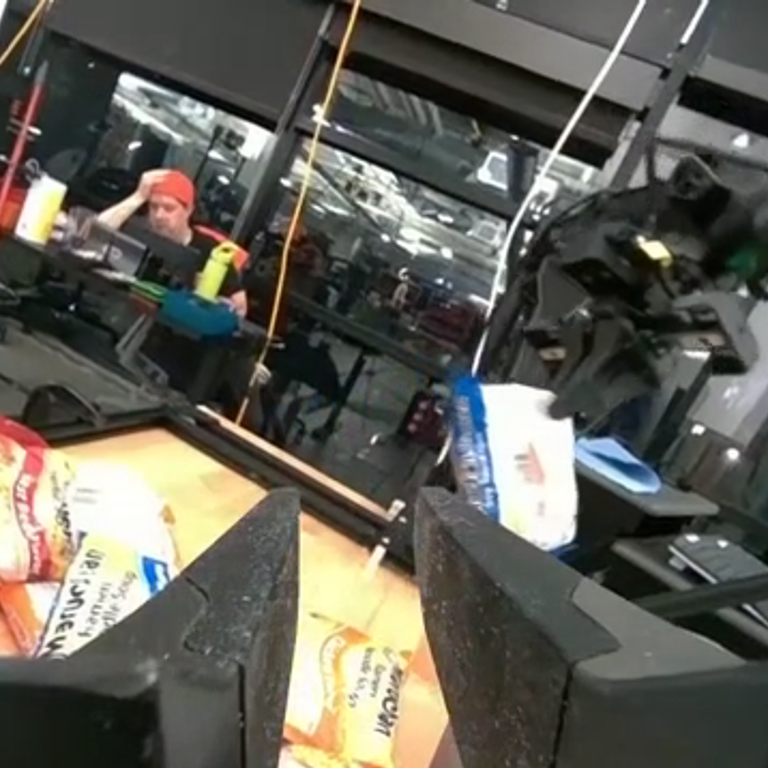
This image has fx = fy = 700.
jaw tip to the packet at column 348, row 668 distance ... 16 inches
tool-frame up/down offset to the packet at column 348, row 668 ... 11 inches down
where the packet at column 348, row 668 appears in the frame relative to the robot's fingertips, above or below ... below
